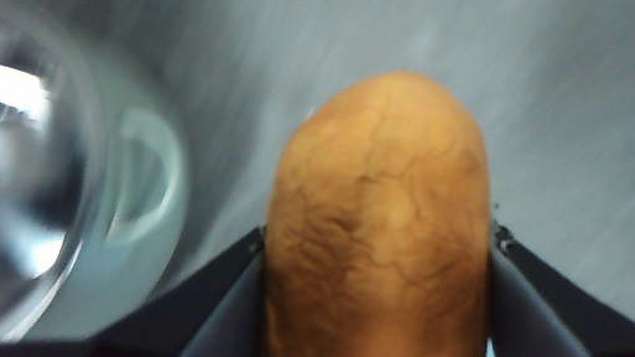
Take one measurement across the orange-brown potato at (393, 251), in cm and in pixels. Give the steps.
True size ≈ 4.4 cm
Opposite edges: (265, 249), (487, 254)
Size in the image = √((487 - 265)² + (254 - 249)²) = 222 px
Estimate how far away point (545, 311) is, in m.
0.094
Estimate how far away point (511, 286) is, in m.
0.108
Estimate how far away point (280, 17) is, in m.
0.451
